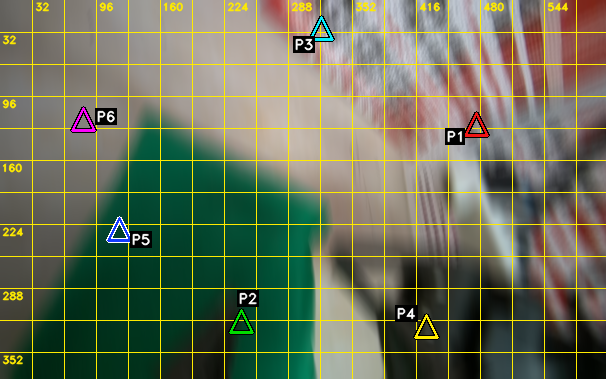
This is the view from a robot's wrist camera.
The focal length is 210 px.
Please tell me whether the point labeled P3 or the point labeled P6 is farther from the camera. the point labeled P3
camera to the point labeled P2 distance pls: 5.7 inches
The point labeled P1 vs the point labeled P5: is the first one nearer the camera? no
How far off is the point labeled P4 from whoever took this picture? 4.6 inches
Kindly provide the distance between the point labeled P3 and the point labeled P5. 16.2 inches
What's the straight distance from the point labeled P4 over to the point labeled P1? 24.9 inches
